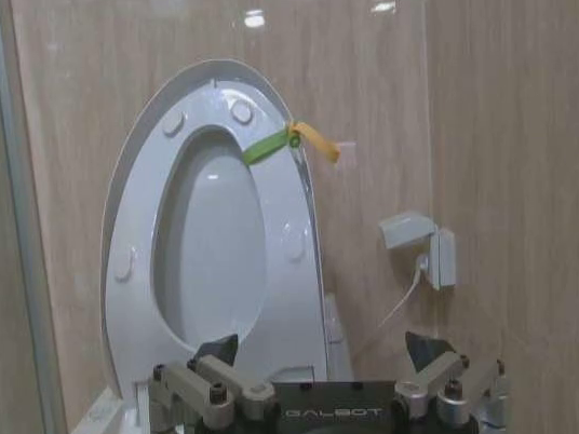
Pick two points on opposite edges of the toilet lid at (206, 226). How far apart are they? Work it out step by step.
True span ≈ 36.8 cm
Opposite edges: (102, 238), (313, 214)
Apparent span = √((313 − 102)² + (238 − 214)²) = 212 px
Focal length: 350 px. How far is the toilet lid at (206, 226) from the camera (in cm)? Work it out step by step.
Depth = focal length × true span / apparent span = 350 × 36.8 / 212 = 60.8 cm
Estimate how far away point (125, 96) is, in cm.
91.5
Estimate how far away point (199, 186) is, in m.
0.658
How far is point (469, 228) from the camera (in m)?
0.700
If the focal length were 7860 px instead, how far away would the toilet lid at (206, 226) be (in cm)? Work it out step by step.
Depth = focal length × true span / apparent span = 7860 × 36.8 / 212 = 1364.4 cm
